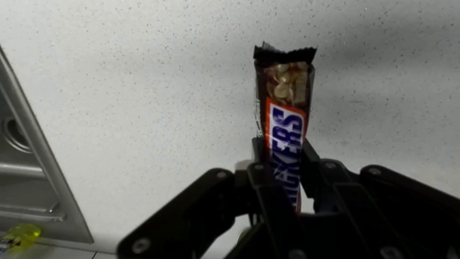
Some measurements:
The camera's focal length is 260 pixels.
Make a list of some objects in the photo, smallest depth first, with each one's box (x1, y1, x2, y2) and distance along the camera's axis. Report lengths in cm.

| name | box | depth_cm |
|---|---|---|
| yellow plastic bottle | [0, 223, 41, 255] | 62.5 |
| metal sink | [0, 47, 93, 243] | 69.3 |

